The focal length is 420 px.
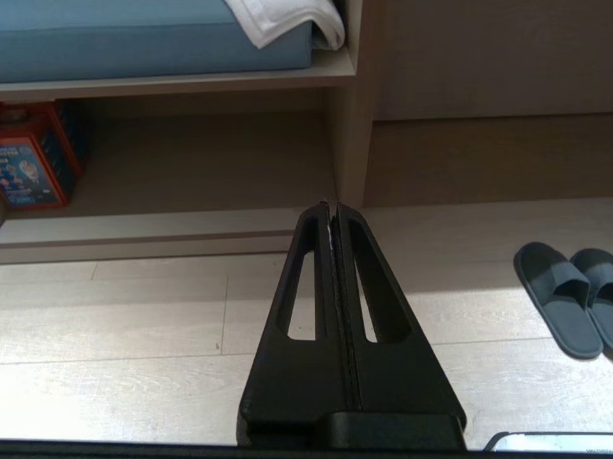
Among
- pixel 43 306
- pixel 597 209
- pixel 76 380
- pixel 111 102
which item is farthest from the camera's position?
pixel 111 102

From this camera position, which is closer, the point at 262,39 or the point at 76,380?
the point at 262,39

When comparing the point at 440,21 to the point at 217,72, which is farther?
the point at 440,21

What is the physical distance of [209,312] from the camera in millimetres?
858

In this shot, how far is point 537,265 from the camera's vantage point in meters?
0.905

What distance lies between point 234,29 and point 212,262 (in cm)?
50.5

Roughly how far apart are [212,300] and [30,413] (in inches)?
14.82

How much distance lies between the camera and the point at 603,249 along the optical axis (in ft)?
3.200

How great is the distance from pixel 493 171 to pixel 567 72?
0.407 meters

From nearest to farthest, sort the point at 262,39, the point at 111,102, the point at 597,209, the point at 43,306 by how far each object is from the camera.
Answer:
1. the point at 262,39
2. the point at 43,306
3. the point at 597,209
4. the point at 111,102

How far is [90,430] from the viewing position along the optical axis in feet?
2.255

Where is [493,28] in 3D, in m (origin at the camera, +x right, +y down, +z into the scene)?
(0.510, -0.551, 1.148)

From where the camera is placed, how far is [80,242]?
90.0 cm

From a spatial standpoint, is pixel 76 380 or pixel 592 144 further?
pixel 592 144

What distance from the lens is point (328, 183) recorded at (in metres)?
1.019

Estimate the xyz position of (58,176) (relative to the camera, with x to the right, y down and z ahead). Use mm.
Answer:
(-566, -121, 930)

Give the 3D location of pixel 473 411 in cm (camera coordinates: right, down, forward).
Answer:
(29.0, 31.7, 72.3)

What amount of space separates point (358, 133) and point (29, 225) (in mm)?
764

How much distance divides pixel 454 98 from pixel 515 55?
0.193 metres

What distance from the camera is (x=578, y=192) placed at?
1.110 metres

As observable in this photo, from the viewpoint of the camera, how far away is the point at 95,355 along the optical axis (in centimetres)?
78.7

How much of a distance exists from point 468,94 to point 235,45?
885 mm

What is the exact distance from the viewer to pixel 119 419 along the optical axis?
2.313 ft
